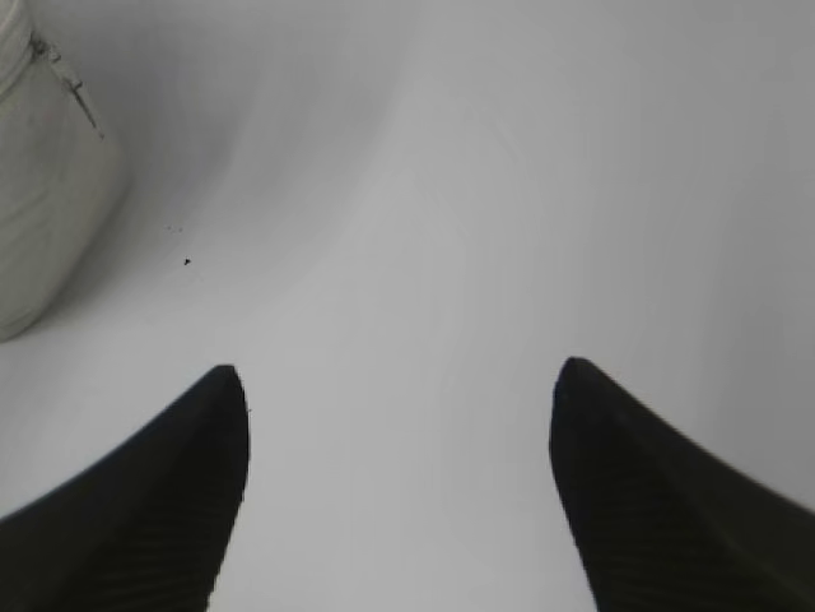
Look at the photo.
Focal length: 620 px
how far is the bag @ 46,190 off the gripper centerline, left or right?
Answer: Left 14.9 centimeters.
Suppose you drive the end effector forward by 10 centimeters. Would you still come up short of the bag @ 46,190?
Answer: Yes.
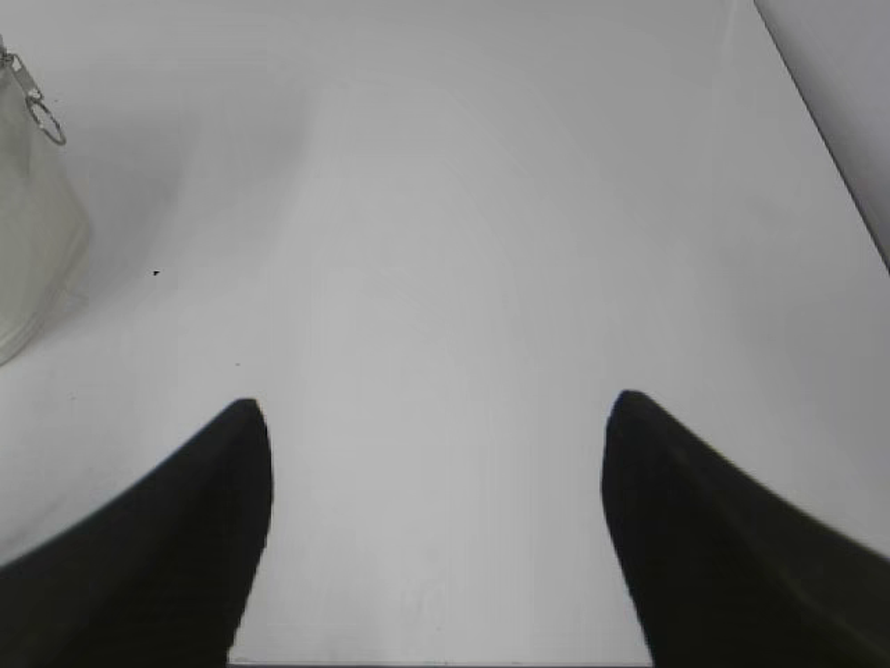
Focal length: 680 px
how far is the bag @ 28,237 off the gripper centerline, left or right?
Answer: Left 20.9 centimeters.
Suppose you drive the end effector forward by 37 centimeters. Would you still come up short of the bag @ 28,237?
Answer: No.
